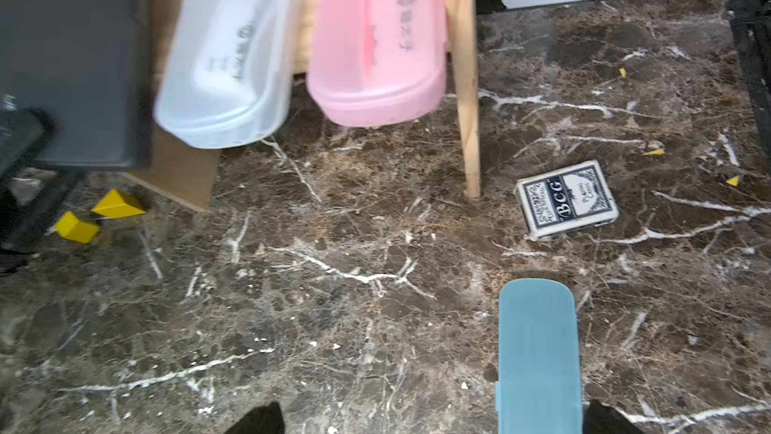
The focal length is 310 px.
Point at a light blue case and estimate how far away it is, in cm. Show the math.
Location: (537, 388)
Opposite edges: (495, 396), (581, 394)
Size in pixels = sqrt((581 - 495)**2 + (396 - 394)**2) = 86 px
Physical size ~ 7.9 cm
Distance = focal length * physical size / size in pixels = 310 * 7.9 / 86 = 28.5 cm
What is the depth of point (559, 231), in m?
0.339
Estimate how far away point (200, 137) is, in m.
0.180
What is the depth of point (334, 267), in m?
0.387
